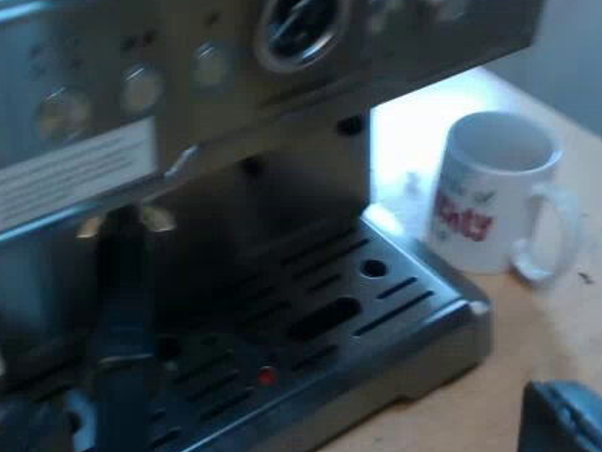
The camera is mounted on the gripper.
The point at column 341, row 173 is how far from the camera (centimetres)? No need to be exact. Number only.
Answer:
59
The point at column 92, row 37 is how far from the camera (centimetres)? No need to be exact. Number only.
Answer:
29
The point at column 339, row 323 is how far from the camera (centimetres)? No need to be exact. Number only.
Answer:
53
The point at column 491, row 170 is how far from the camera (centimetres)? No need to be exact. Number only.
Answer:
60
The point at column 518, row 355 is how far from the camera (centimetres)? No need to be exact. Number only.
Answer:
59
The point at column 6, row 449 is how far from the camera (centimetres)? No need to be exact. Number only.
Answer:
10
